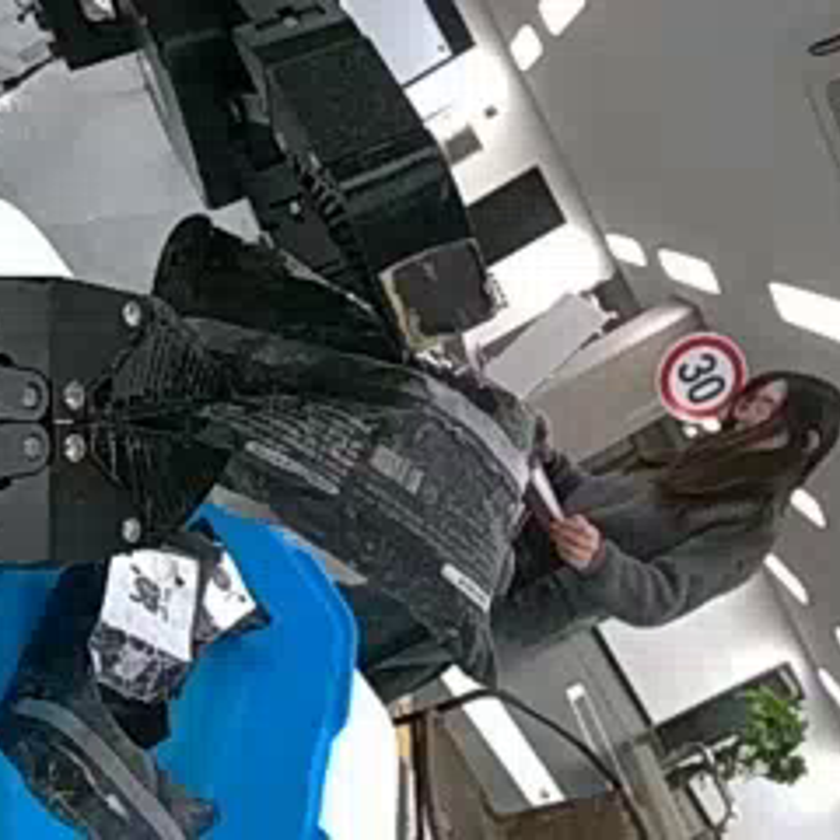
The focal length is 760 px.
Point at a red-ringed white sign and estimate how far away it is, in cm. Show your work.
Location: (701, 372)
Opposite edges: (658, 391), (745, 362)
Span in the image = √((745 − 658)² + (391 − 362)²) = 92 px
True span ≈ 44.4 cm
Distance from the camera = focal length × true span / span in the image = 760 × 44.4 / 92 = 366.8 cm
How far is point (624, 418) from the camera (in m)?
5.599
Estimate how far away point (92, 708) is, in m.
0.322
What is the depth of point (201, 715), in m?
0.487
